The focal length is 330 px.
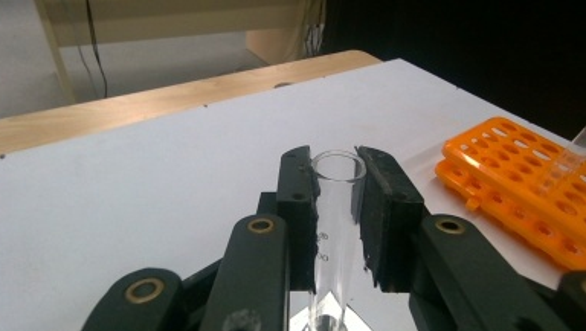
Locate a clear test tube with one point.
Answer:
[333,240]

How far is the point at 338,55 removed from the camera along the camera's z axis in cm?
65.7

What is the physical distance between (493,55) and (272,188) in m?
1.049

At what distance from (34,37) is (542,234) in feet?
8.990

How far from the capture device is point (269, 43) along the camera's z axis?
2094 mm

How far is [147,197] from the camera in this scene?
286mm

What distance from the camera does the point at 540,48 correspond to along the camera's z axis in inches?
36.53

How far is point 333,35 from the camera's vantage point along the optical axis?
4.750 feet

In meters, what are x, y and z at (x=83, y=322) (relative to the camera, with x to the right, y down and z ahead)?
(-0.128, 0.096, 0.202)

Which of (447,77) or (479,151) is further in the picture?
(447,77)

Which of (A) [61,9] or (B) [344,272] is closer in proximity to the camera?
(B) [344,272]

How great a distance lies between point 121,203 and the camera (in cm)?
27.7

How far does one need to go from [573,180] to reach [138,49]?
2294 mm

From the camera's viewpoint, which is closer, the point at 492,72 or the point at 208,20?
the point at 492,72

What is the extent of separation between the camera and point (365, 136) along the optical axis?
0.402 meters

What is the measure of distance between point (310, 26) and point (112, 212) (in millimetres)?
1691

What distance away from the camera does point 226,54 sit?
219.3cm

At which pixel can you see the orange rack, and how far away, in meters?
(540,194), 0.279 meters

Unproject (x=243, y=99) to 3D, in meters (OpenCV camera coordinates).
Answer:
(-0.065, -0.086, 0.436)
